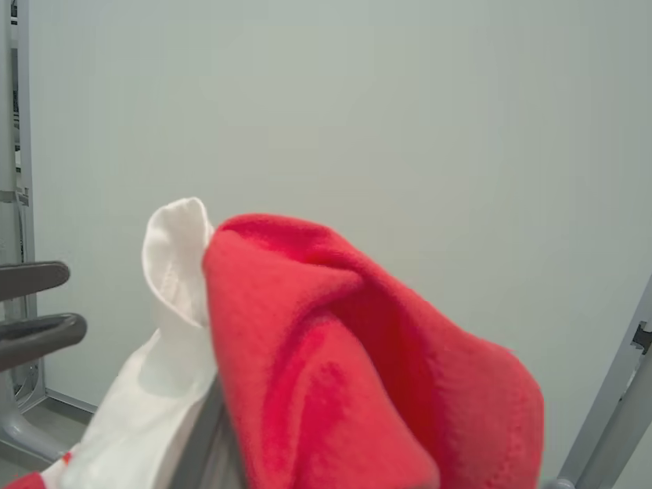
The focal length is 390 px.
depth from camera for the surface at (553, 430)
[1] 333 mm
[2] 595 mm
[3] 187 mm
2
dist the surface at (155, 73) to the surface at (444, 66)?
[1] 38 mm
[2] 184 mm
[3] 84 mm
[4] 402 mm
4
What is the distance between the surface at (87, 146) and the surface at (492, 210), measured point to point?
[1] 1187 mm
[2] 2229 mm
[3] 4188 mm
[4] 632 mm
4
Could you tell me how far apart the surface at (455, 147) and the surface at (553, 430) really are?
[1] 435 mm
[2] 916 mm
1
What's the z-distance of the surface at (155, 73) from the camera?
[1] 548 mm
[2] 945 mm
1
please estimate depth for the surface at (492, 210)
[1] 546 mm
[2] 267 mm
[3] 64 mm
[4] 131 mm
1
